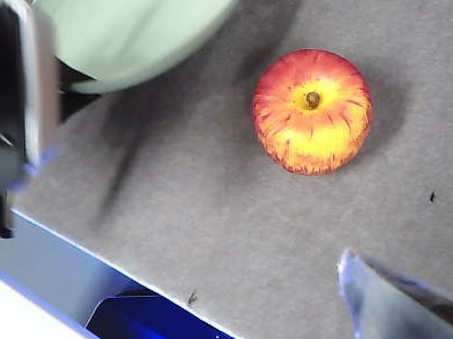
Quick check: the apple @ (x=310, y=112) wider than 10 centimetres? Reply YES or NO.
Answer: NO
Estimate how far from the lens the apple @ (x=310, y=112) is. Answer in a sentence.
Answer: In this image, the depth of the apple @ (x=310, y=112) is roughly 28.9 centimetres.
